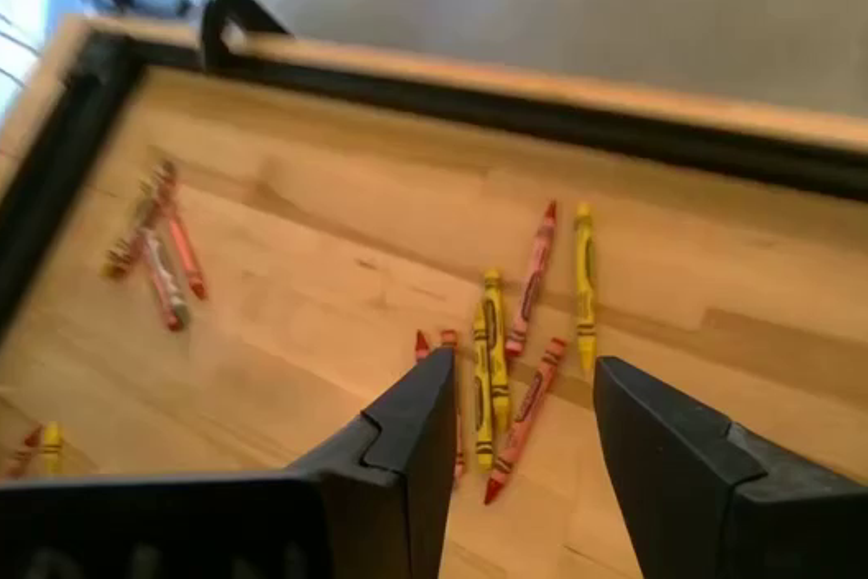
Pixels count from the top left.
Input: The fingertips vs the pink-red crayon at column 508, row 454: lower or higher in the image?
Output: higher
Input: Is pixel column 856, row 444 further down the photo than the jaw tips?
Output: yes
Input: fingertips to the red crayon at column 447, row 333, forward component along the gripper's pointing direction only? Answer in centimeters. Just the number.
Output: 18.5
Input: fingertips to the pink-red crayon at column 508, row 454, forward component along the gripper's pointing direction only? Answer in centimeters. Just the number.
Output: 13.6
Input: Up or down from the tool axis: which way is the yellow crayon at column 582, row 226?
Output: down
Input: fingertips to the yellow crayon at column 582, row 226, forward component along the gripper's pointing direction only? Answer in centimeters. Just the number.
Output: 19.8
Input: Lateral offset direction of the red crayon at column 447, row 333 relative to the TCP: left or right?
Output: left
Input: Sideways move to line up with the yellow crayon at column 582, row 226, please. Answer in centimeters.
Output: right: 4.2
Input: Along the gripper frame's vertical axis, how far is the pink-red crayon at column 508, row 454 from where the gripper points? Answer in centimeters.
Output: down: 12.7
